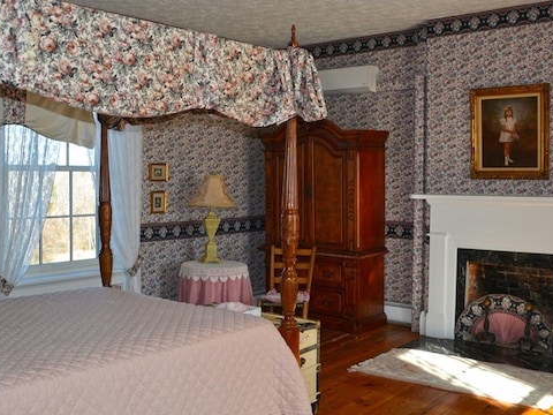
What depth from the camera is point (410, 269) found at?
6.75m

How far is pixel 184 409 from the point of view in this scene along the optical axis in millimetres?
2982

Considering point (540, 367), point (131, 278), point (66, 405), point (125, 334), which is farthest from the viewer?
point (131, 278)

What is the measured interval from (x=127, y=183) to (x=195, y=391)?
3.54 metres

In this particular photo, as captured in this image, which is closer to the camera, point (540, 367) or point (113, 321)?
point (113, 321)

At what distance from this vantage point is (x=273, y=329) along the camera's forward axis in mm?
3543

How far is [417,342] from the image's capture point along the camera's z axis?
19.8ft

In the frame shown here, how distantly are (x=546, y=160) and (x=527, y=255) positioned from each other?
84cm

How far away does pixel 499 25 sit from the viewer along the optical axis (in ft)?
19.1

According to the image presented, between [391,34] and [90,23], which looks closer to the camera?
[90,23]

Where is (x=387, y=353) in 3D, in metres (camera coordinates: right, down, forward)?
(0.97, 1.27, 5.72)

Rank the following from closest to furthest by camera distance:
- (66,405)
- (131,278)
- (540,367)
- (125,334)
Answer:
(66,405), (125,334), (540,367), (131,278)

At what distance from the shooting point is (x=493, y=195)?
588cm

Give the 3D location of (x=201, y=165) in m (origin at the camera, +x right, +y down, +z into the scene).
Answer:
(-0.82, -0.46, 7.16)

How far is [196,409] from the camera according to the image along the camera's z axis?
9.93 ft

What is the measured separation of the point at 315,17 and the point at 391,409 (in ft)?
11.4

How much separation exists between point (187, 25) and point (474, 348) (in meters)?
3.96

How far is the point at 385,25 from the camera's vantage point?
20.7 feet

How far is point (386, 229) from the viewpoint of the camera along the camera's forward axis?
6.90 meters

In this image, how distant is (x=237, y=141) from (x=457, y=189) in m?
2.63

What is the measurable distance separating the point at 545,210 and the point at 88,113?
3967 mm

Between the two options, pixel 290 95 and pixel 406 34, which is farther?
pixel 406 34

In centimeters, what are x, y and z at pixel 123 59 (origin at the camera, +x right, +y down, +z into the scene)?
(-72, -70, 309)
